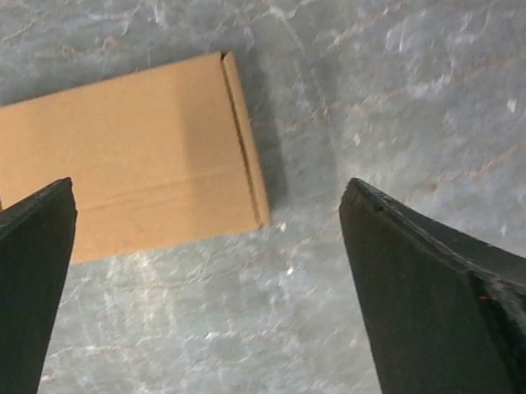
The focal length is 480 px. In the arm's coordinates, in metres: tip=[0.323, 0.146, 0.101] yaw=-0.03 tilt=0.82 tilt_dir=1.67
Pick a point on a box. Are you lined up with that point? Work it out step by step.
Box: at (144, 133)
Spot straight below the gripper: (229, 161)
Error right in the image ≈ -0.038 m
Error up in the image ≈ 0.012 m
Image right, in the arm's axes = (cos(yaw), sin(yaw)) = (cos(-0.03), sin(-0.03)) = (1.000, -0.030)
Image up, in the arm's axes = (-sin(yaw), cos(yaw)) = (0.030, 1.000)
Move = error right × image right + error up × image up = -0.038 × (1.000, -0.030) + 0.012 × (0.030, 1.000) = (-0.038, 0.013) m
Target = tip + move = (0.323, 0.146) + (-0.038, 0.013) = (0.285, 0.159) m
Length of the move = √((-0.038)² + 0.013²) = 0.040 m
Lined up (within 0.02 m)? 0.040 ≥ 0.02, so no
